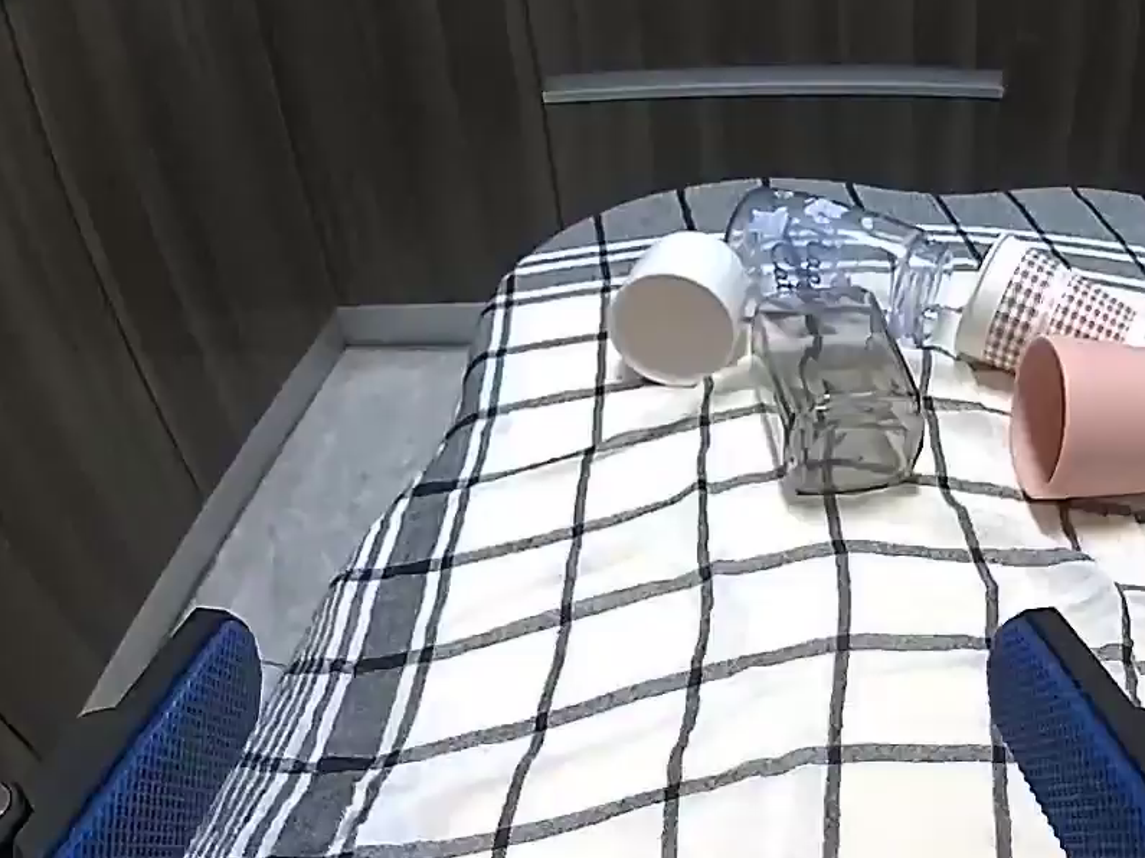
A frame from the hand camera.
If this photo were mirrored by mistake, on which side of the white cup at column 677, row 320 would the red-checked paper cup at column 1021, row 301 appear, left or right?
Left.

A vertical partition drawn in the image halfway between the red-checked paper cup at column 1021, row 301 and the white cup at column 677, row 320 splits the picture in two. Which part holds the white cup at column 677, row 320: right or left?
Left.

